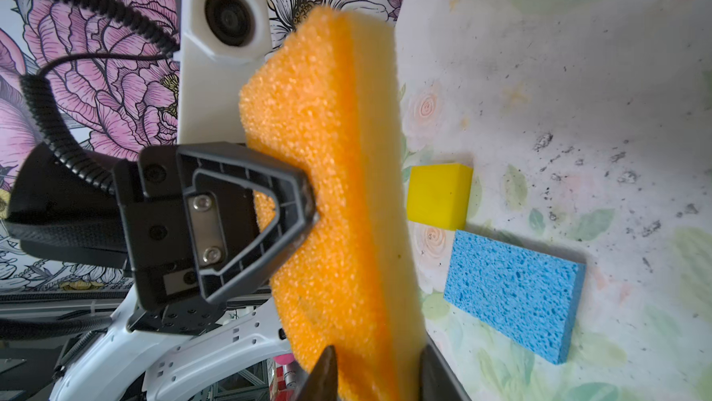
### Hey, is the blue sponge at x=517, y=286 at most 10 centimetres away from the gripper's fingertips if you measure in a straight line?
No

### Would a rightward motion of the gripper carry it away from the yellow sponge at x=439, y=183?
No

